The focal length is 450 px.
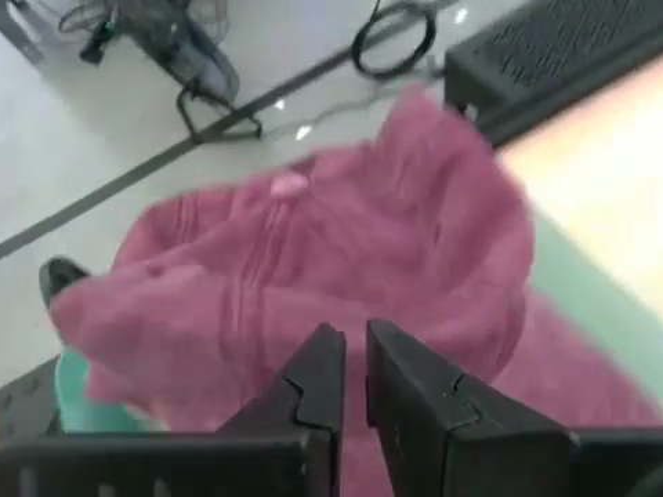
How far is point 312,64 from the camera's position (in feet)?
5.394

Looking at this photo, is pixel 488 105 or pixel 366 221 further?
pixel 488 105

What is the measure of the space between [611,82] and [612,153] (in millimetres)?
64

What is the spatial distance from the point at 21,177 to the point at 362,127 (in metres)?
1.329

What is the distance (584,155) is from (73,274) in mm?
357

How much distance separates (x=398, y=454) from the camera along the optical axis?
0.264 ft

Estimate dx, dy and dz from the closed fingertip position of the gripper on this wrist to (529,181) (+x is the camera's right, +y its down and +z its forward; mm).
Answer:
(127, -65, 194)

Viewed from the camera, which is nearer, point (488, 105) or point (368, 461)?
point (368, 461)

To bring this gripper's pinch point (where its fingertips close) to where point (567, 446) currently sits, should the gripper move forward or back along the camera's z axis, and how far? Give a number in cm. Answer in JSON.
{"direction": "back", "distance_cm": 7.3}

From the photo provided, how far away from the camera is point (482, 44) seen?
16.16 inches

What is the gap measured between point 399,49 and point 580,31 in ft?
4.360

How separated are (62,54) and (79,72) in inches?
8.44

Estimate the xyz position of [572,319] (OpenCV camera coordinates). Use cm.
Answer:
(13.4, 4.0, 25.5)

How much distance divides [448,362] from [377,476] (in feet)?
0.359

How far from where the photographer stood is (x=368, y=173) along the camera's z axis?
209 mm

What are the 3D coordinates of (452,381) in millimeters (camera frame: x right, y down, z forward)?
(19, 21, 72)

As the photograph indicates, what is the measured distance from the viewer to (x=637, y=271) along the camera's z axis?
0.262m

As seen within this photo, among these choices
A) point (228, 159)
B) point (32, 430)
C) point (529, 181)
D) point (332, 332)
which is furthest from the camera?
point (228, 159)

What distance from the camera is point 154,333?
0.507 feet

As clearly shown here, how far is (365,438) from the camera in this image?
0.166 m

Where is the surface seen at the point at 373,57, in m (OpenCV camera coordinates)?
(0.145, -0.670, 1.579)

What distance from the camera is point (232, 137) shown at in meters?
1.535

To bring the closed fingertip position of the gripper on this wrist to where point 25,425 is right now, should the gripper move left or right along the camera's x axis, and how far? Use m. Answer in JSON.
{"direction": "left", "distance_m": 0.191}

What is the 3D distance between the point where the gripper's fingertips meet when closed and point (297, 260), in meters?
0.079

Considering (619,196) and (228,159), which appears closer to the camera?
(619,196)

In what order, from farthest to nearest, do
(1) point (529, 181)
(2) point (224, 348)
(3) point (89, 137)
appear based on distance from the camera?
(3) point (89, 137) > (1) point (529, 181) > (2) point (224, 348)

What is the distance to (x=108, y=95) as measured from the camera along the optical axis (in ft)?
5.911
